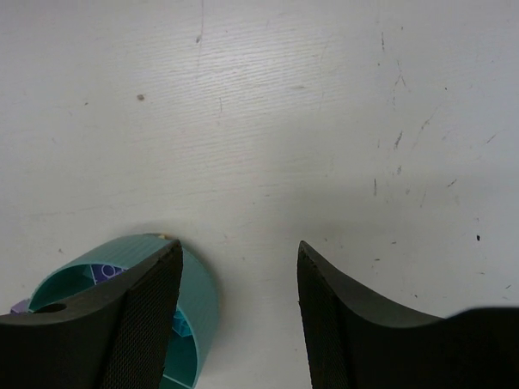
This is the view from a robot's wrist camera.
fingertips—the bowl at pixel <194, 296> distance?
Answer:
Distance is 14.1cm.
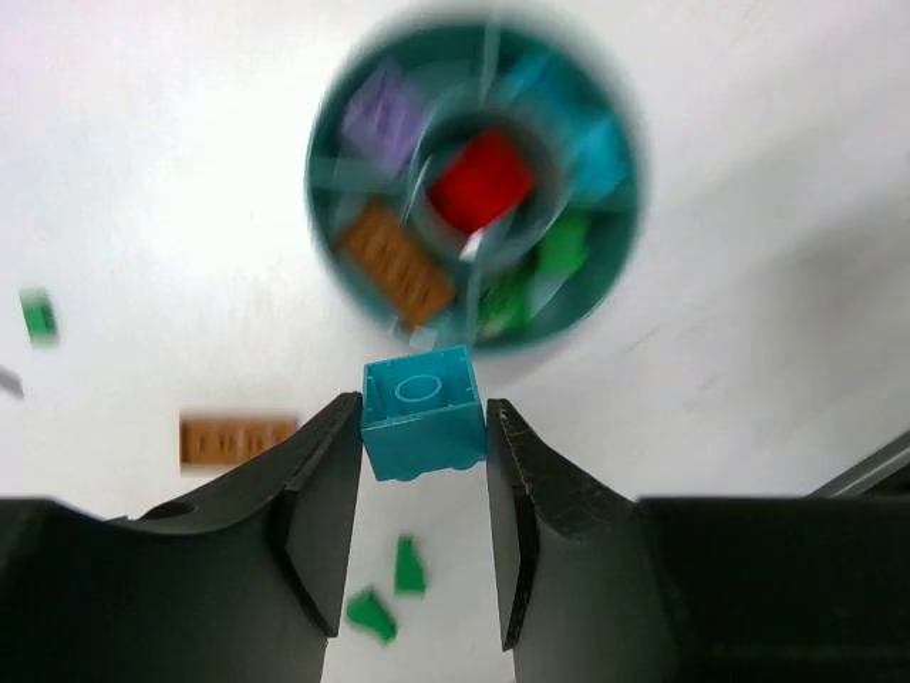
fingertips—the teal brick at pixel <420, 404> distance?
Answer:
Distance is 0.2cm.
